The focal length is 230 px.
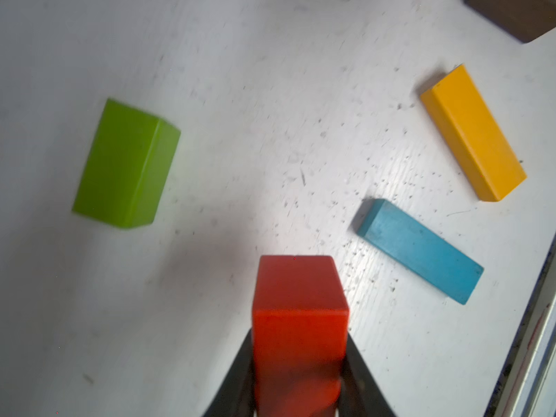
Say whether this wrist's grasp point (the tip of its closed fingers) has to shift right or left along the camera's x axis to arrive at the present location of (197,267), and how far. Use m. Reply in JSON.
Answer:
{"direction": "left", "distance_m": 0.063}

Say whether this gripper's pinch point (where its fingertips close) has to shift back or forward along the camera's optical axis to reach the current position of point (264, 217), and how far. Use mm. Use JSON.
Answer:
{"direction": "forward", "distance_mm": 70}

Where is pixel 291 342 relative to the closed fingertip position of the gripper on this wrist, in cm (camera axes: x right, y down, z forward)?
(-0.4, -1.0, -2.3)

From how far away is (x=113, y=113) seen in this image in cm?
13.1

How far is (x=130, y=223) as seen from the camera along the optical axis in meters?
0.135

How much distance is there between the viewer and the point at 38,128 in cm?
15.9

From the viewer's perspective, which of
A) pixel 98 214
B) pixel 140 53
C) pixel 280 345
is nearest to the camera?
pixel 280 345

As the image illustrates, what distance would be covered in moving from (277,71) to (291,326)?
0.151m

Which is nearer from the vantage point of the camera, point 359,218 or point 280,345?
point 280,345

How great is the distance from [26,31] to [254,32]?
139 millimetres

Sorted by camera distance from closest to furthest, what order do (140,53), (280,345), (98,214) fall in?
1. (280,345)
2. (98,214)
3. (140,53)

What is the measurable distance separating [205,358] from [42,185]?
0.487 feet

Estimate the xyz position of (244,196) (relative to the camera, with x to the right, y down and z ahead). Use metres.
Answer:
(-0.022, -0.008, 0.164)

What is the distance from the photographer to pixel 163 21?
15.7cm

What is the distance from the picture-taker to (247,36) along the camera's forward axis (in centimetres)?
15.9

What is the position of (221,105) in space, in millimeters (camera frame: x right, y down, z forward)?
(-38, -65, 161)

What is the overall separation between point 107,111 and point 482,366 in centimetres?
30.7

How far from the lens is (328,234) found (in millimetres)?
167

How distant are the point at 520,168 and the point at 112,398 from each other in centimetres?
32.0

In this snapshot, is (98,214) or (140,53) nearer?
(98,214)

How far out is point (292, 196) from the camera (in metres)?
0.165

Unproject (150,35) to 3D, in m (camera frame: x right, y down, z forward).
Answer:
(-0.082, -0.105, 0.158)

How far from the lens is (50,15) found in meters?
0.156

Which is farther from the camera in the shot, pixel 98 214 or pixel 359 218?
pixel 359 218

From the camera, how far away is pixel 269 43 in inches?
6.28

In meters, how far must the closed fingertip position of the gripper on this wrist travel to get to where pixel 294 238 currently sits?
0.077

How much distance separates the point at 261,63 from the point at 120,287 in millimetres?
169
